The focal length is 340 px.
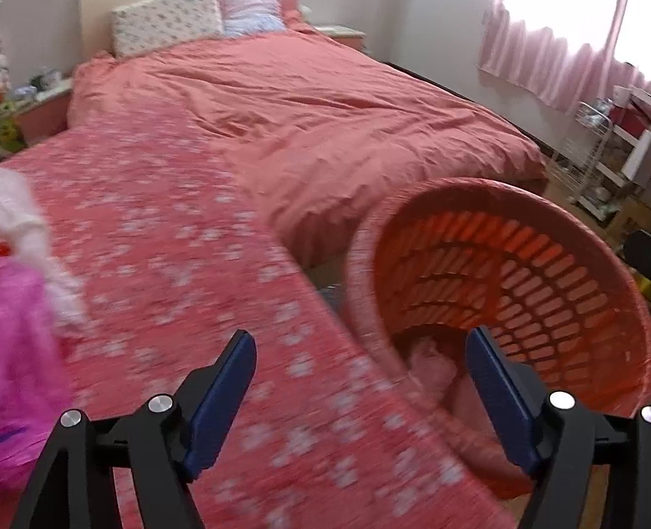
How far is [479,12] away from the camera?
187.9 cm

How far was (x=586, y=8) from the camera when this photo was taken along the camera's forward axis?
1173mm

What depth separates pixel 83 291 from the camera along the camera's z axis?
0.188 meters

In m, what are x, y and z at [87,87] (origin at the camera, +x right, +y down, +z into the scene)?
(-1.175, -0.809, 1.189)

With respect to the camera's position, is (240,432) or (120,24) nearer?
(240,432)

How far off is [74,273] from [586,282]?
1.453 feet

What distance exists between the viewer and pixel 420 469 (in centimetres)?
13.5

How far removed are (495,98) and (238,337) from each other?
8.994 feet

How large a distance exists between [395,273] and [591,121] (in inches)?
71.41

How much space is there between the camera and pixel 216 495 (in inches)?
4.81

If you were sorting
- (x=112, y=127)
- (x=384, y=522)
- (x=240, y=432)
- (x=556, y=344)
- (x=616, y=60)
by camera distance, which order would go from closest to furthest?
1. (x=384, y=522)
2. (x=240, y=432)
3. (x=556, y=344)
4. (x=112, y=127)
5. (x=616, y=60)

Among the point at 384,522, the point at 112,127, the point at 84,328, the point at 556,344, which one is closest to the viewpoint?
the point at 384,522

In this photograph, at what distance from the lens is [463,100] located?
115.7cm

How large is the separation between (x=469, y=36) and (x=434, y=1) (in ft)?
1.580

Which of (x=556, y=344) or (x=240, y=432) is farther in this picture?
(x=556, y=344)

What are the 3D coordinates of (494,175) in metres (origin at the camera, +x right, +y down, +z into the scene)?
(0.487, -0.257, 0.883)

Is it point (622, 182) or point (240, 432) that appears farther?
point (622, 182)

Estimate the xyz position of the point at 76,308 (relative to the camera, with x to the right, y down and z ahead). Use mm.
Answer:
(-163, 31, 178)

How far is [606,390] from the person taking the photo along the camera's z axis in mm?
198

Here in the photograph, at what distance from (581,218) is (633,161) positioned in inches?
18.84

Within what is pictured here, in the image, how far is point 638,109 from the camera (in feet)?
3.465

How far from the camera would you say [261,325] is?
0.607 ft
